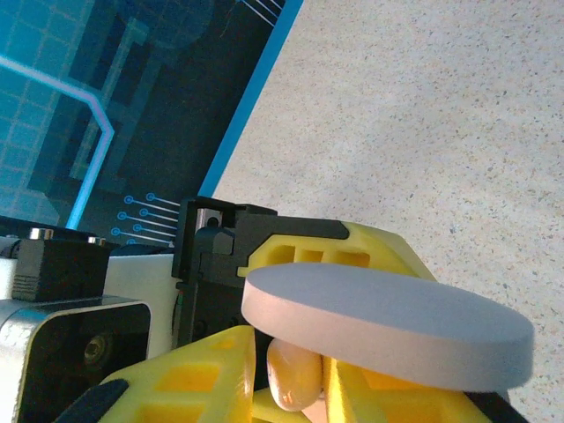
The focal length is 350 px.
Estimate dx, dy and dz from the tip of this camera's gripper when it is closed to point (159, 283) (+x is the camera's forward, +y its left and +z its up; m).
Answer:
(0.041, 0.050, 0.008)

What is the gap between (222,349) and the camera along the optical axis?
0.251 ft

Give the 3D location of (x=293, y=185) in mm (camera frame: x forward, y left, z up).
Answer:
(551, -15, 47)

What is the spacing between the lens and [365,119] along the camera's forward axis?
481mm

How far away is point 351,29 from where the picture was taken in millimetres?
543

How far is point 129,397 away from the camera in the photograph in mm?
58

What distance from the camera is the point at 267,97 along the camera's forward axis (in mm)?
658

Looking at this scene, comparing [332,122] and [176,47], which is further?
[176,47]

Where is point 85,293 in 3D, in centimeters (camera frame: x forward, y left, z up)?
(9.9, 5.7, -2.3)

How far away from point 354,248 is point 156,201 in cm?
68.9

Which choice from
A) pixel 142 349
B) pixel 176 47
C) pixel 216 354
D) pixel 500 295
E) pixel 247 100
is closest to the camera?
pixel 216 354

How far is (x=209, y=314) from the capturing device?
0.423 ft

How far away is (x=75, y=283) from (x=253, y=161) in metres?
0.559

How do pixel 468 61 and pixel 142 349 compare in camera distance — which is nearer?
pixel 142 349

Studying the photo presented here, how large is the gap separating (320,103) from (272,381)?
1.694 feet

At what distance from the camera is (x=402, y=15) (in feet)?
1.569

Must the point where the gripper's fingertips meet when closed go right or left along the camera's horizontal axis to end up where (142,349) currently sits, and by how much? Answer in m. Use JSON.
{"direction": "left", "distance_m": 0.045}

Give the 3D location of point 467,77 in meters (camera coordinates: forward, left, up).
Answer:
(0.391, -0.211, 0.158)

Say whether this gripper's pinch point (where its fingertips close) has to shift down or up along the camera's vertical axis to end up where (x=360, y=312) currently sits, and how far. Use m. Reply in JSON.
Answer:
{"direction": "up", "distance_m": 0.018}

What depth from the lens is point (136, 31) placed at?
0.584 m

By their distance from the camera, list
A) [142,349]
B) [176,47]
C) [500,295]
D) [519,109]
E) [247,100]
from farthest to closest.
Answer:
[247,100]
[176,47]
[519,109]
[500,295]
[142,349]

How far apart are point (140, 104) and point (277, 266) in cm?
64.5

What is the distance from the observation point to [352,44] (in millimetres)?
533

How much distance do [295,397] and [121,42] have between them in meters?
0.657

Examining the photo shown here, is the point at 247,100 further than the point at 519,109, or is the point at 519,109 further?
the point at 247,100

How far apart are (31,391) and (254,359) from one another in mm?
49

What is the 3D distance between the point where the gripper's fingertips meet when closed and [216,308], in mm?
47
